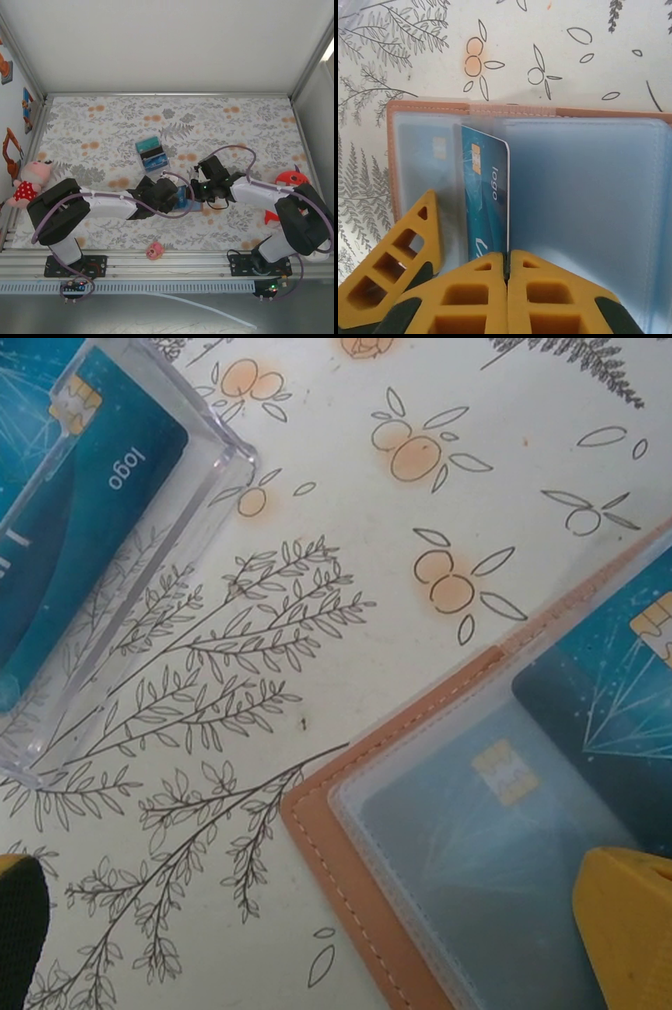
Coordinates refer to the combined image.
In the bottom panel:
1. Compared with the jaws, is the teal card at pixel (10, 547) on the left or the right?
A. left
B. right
A
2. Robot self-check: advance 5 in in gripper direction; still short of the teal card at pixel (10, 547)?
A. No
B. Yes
A
